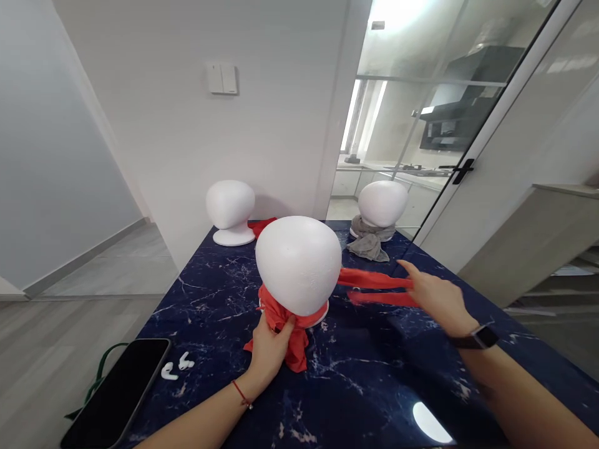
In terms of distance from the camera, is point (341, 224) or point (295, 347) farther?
point (341, 224)

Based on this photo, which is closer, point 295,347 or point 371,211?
point 295,347

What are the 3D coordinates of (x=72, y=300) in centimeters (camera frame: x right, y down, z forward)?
(-153.6, 68.5, 118.1)

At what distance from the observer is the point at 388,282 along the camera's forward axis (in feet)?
1.379

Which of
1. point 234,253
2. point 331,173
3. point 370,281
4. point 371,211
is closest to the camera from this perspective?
point 370,281

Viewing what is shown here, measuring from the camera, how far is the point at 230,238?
2.237 feet

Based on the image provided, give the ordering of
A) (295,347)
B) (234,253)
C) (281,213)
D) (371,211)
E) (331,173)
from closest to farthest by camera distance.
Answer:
1. (295,347)
2. (234,253)
3. (371,211)
4. (331,173)
5. (281,213)

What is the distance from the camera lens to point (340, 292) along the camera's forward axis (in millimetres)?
508

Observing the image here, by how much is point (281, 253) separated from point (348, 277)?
22.5 centimetres

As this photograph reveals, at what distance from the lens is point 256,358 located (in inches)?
11.79

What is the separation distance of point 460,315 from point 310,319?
9.50 inches

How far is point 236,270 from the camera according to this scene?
1.835 ft

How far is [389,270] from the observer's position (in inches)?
24.41

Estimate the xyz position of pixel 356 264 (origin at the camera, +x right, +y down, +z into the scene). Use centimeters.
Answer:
(18.1, 17.0, 63.9)

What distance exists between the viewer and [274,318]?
0.342 meters

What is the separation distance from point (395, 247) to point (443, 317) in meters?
0.454

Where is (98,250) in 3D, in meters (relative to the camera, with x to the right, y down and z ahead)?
(-2.054, 0.358, 1.812)

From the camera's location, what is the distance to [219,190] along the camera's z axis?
0.571m

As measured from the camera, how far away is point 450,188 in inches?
48.30

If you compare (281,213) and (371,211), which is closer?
(371,211)

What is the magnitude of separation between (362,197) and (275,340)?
63.9cm

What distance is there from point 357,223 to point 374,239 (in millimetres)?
106

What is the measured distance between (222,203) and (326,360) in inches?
21.43
